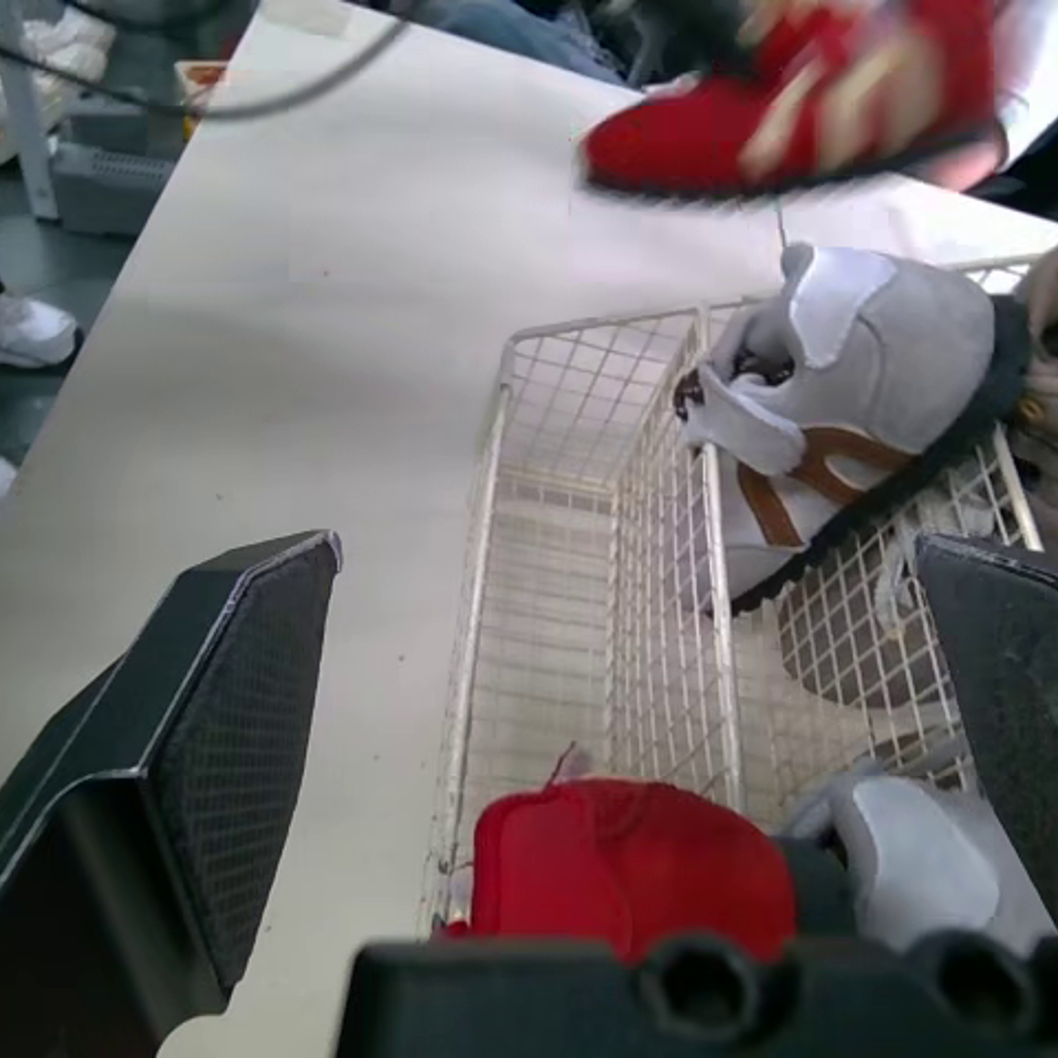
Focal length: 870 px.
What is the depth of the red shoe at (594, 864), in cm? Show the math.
Actual size ≈ 5.9 cm
Endpoints: (474, 848), (793, 891)
Apparent size = √((793 − 474)² + (891 − 848)²) = 322 px
Depth = focal length × actual size ÷ apparent size = 870 × 5.9 ÷ 322 = 15.9 cm
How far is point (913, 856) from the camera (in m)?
0.167
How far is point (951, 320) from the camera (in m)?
0.229
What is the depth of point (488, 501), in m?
0.275
